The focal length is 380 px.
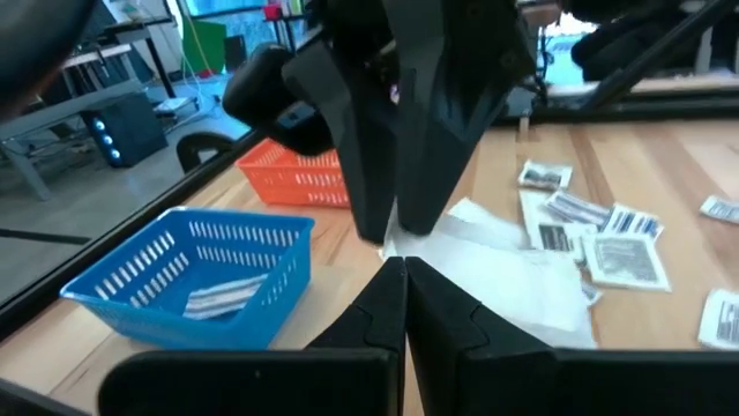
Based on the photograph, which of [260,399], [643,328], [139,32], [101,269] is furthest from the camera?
[139,32]

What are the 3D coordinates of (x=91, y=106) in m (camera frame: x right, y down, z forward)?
(-2.207, -0.825, 2.916)

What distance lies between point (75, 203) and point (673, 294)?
3.212 meters

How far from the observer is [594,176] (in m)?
0.394

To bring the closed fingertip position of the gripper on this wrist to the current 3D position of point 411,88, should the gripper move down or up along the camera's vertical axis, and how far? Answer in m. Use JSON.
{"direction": "up", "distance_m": 0.058}

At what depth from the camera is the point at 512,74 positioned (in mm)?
137

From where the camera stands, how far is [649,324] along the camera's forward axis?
237 mm

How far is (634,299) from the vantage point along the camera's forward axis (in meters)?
0.254

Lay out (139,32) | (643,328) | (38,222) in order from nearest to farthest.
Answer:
(643,328)
(38,222)
(139,32)

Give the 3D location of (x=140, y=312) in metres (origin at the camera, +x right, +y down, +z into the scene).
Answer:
(-0.147, 0.064, 0.235)

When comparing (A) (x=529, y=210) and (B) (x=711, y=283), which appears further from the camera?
(A) (x=529, y=210)

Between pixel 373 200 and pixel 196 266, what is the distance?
29.1cm

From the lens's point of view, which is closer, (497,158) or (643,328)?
(643,328)

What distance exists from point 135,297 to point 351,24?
287mm

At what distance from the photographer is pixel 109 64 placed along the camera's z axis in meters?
3.281

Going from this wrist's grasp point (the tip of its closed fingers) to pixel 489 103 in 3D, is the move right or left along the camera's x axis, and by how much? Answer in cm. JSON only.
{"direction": "right", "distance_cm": 3.3}

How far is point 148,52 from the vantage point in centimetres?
376.2

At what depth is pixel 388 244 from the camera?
11.8 cm

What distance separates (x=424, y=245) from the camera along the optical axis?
121mm

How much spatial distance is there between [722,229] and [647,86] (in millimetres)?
339

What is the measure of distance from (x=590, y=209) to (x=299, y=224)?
0.853 feet

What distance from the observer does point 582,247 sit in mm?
300

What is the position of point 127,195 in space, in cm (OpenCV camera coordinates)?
(-166.4, -10.7, 252.8)

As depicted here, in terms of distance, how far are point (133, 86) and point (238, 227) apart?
3.733 metres

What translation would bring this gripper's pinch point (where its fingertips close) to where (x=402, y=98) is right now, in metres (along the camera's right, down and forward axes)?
(-0.001, -0.054, 0.008)

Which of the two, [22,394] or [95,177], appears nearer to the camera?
[22,394]

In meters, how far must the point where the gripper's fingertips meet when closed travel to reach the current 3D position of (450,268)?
0.018
